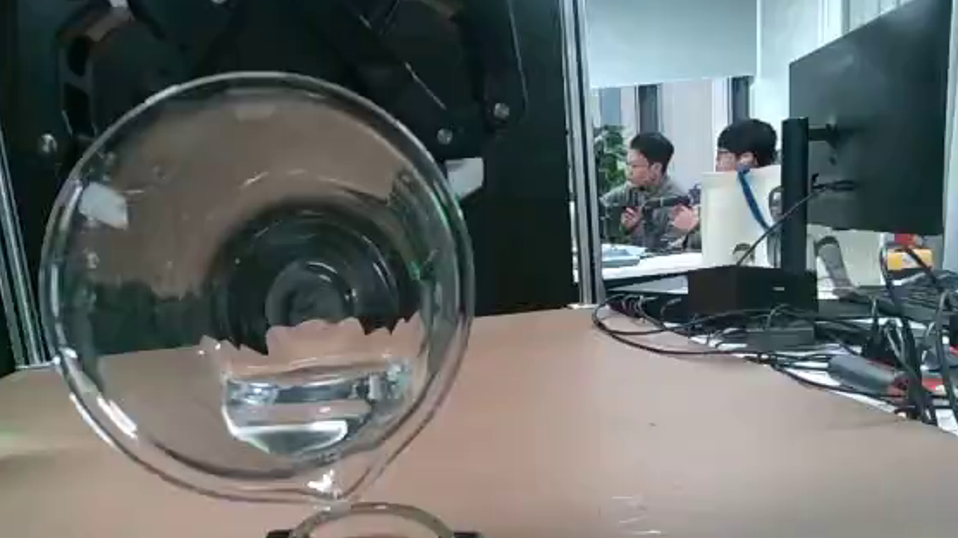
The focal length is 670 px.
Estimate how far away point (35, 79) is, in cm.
25.5
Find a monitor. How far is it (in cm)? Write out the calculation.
Location: (872, 88)
Opposite edges: (863, 230), (872, 20)
Span in pixels = √((872 - 863)² + (230 - 20)²) = 210 px
Actual span ≈ 31.1 cm
Depth = focal length × actual span / span in pixels = 670 × 31.1 / 210 = 99.2 cm
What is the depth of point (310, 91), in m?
0.178
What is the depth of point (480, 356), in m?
1.037
